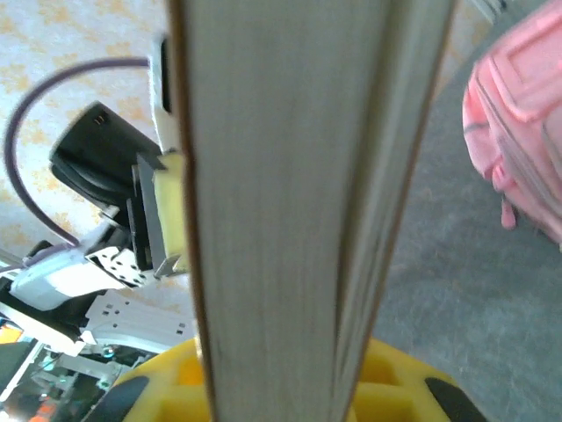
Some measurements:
The spot at pixel (434, 328) lies at roughly 16 inches from the camera.
The spot at pixel (434, 328) lies at a distance from the spot at pixel (120, 92) of about 25 inches.
Comparing the spot at pixel (451, 192) and the spot at pixel (506, 335), the more distant object is the spot at pixel (451, 192).
From the spot at pixel (132, 91) to the spot at pixel (451, 192) it is 22 inches.
The camera sees the spot at pixel (132, 91) at a depth of 25 inches.
The spot at pixel (120, 92) lies at roughly 25 inches from the camera.
The range from the camera to the spot at pixel (81, 98) is 24 inches.
